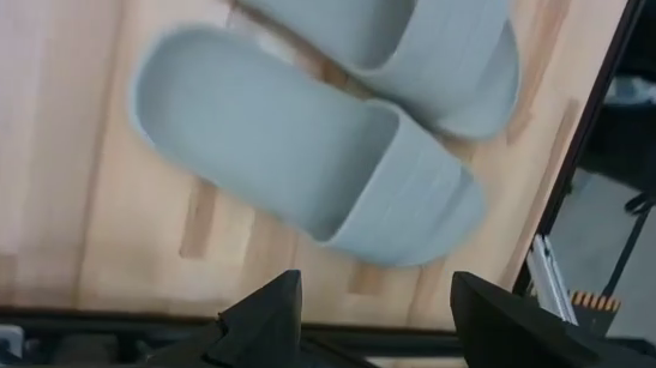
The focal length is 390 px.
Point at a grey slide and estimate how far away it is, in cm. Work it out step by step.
Pixel: (324, 156)
Edges: (141, 66), (469, 230)
Apparent size = √((469 - 141)² + (230 - 66)²) = 367 px
Real size ≈ 24.9 cm
Distance from the camera = focal length × real size / apparent size = 390 × 24.9 / 367 = 26.5 cm
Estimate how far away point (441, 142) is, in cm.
30.8
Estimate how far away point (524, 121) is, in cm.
33.7
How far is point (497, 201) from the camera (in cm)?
35.3
